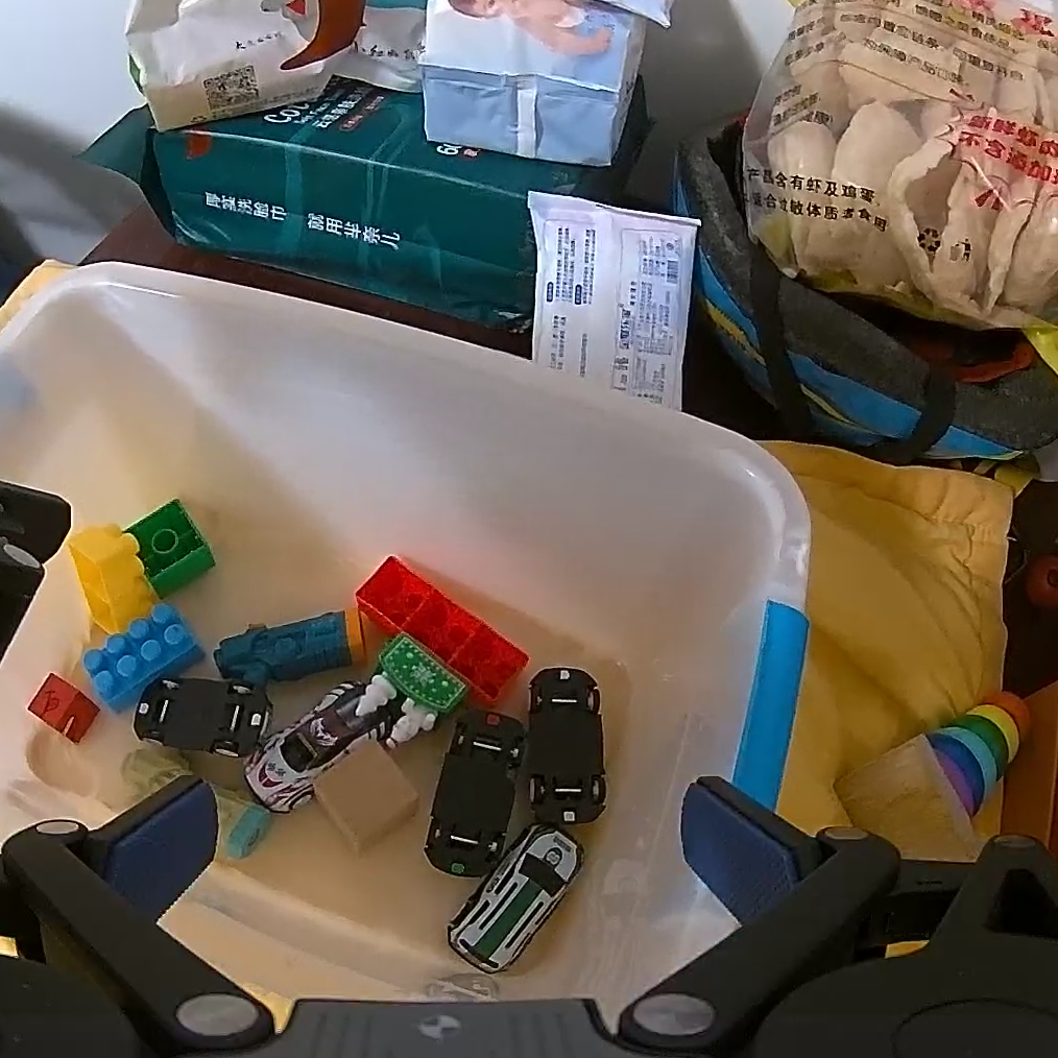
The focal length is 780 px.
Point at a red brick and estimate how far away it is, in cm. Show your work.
Pixel: (446, 626)
Edge pixels: (367, 579), (507, 683)
Apparent size = sqrt((507 - 367)^2 + (683 - 579)^2) = 174 px
Real size ≈ 7.4 cm
Depth = focal length * real size / apparent size = 780 * 7.4 / 174 = 33.2 cm
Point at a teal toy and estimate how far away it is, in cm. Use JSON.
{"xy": [294, 644], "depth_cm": 31.7}
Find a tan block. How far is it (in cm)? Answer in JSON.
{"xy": [369, 800], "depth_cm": 28.4}
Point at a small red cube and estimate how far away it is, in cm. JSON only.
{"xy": [65, 706], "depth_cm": 30.0}
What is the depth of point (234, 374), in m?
0.266
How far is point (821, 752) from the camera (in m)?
0.316
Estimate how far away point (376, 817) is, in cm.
28.2
